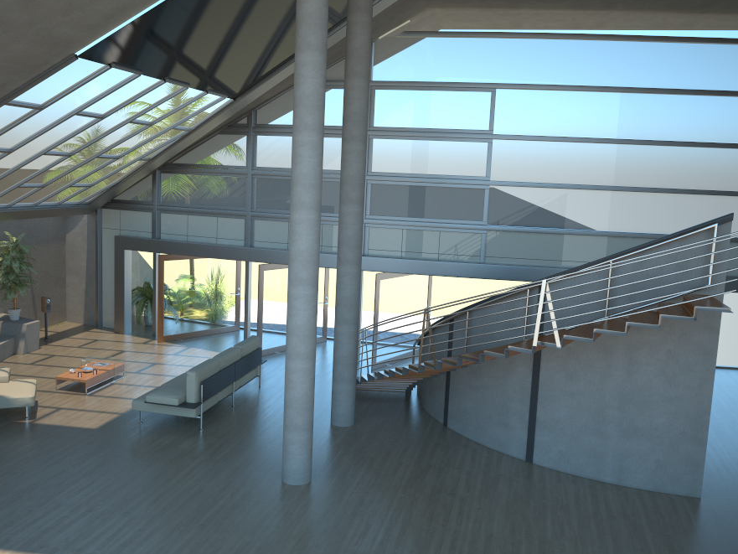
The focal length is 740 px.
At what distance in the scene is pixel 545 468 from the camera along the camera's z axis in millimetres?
10303

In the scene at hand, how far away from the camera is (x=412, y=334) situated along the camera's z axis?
16.2 metres

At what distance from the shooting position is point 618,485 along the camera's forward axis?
985 cm

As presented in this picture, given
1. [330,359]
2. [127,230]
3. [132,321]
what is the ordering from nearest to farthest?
[330,359] < [127,230] < [132,321]

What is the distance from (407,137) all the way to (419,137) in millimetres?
235

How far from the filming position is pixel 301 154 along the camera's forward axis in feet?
28.9

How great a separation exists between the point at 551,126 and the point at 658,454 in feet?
23.2

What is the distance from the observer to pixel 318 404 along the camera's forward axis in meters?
12.7

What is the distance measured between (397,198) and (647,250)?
21.4ft

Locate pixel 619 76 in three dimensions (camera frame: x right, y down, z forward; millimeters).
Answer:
(4767, -3813, 14239)

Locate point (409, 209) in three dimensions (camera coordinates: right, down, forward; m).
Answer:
(0.81, -1.37, 15.01)

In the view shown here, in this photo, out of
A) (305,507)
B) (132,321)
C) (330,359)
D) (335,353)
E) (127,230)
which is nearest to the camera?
(305,507)

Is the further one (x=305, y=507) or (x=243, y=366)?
(x=243, y=366)

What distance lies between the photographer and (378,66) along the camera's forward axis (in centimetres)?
1479

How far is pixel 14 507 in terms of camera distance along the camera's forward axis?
8361 mm

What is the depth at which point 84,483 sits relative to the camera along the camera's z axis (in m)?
9.09

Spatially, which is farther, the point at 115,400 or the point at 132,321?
the point at 132,321

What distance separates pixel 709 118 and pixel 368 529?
10.5 metres

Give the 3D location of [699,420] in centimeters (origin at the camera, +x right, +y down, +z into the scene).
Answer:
(418, 181, 946)

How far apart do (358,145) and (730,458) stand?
7.19m

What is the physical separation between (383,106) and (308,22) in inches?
250

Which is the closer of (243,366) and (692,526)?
(692,526)

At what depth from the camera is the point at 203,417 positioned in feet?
38.4
